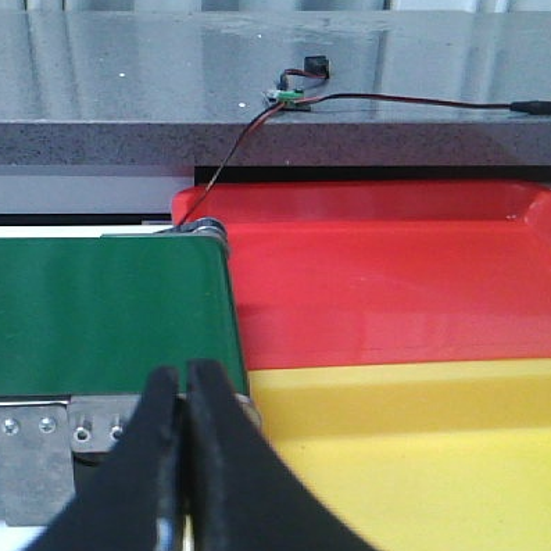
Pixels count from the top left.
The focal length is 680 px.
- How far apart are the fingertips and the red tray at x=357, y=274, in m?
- Approx. 0.425 meters
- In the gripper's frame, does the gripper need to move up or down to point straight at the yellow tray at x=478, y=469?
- Down
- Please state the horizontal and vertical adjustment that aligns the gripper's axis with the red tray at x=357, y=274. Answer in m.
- 0.130 meters to the right, 0.142 meters down
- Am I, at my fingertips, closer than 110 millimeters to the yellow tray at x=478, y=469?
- No
